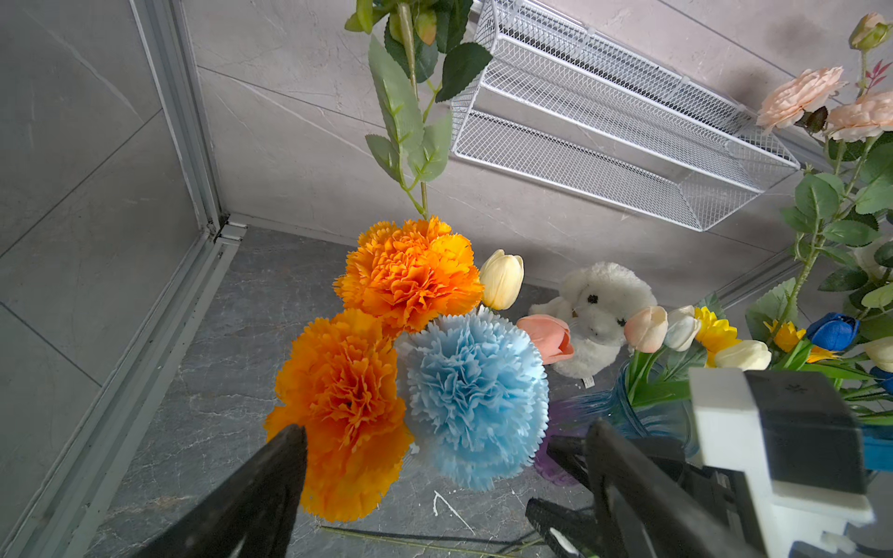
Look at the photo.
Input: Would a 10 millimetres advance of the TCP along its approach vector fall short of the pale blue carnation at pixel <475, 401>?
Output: yes
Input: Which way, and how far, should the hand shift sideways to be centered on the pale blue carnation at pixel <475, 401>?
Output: 1.2 centimetres to the right, more or less.
